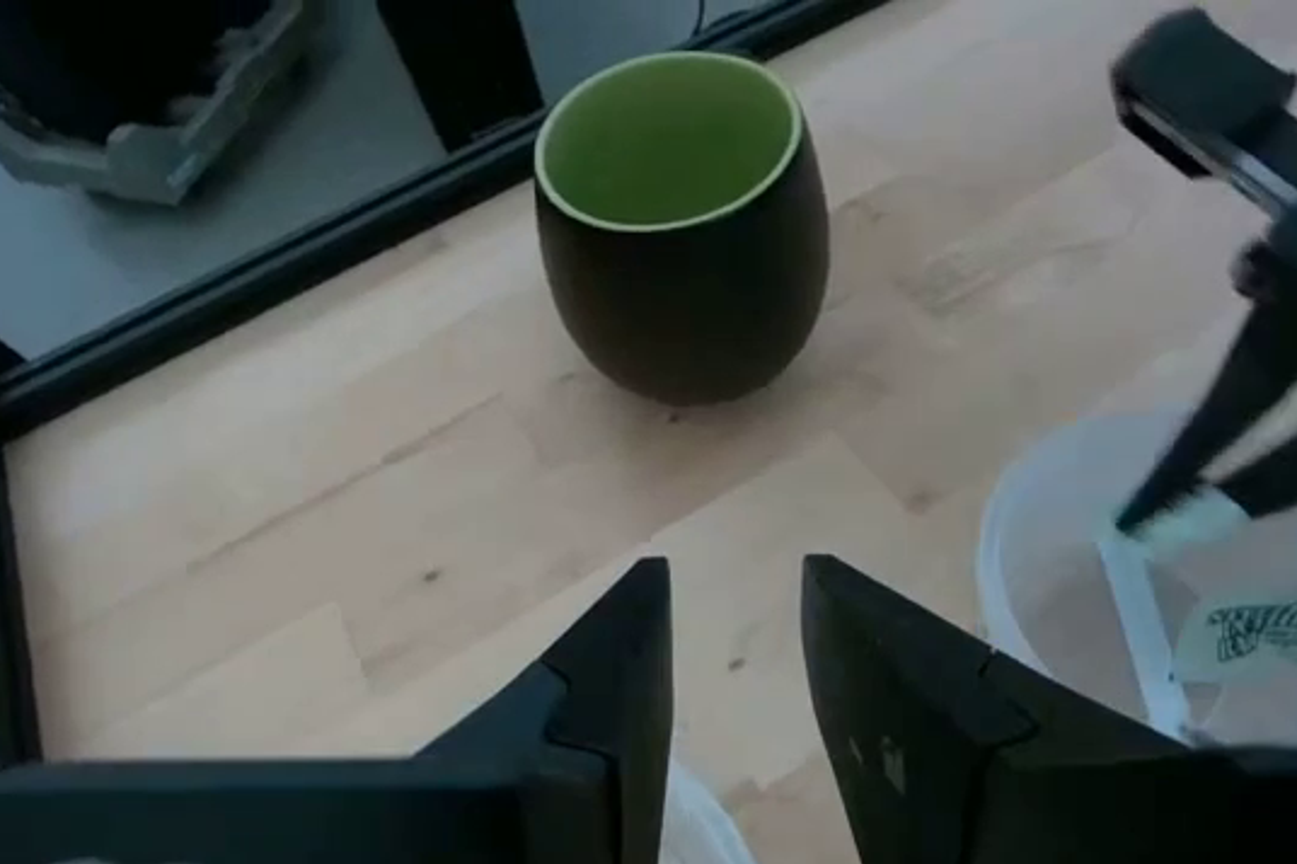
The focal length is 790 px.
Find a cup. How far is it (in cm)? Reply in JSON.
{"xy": [676, 160], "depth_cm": 28.0}
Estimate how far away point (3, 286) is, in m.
1.810
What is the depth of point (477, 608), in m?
0.283
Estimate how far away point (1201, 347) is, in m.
0.301
